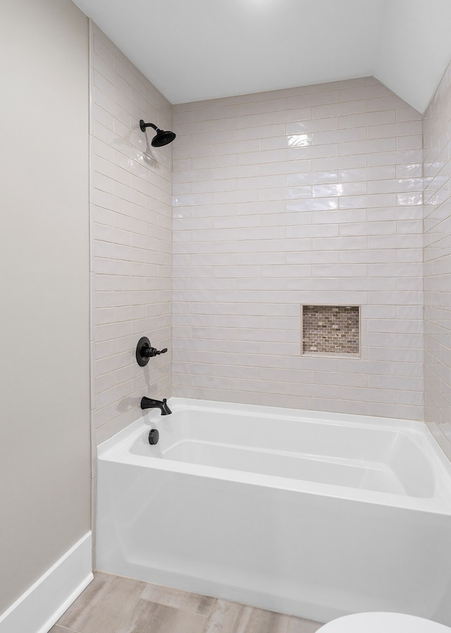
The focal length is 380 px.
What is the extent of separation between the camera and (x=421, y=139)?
7.43 feet

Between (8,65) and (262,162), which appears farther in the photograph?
(262,162)

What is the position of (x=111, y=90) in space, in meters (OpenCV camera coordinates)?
(-0.60, -1.20, 2.02)

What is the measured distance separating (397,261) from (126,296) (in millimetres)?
1632

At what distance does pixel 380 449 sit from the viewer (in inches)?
90.9

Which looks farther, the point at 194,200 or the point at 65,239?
the point at 194,200

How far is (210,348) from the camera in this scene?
270 cm

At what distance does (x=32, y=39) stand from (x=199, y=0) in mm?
770

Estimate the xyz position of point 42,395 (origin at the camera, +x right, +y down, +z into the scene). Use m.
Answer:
(-0.76, 0.33, 1.58)

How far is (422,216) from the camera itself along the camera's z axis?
7.45ft

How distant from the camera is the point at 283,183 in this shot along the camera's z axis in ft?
8.22

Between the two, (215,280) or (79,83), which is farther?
(215,280)

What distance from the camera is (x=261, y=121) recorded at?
100 inches

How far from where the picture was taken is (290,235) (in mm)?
2502

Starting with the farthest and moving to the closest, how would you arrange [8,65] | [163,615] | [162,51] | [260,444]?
[260,444]
[162,51]
[163,615]
[8,65]

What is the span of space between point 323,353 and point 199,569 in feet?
4.72

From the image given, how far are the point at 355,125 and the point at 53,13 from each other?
171 cm

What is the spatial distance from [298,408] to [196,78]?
221 centimetres

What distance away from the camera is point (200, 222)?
269 cm

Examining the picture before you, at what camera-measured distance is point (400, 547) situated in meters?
1.49

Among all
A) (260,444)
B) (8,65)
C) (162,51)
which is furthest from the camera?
(260,444)

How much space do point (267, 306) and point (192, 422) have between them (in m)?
0.95

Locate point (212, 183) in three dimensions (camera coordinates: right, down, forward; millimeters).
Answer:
(-91, -925, 2658)
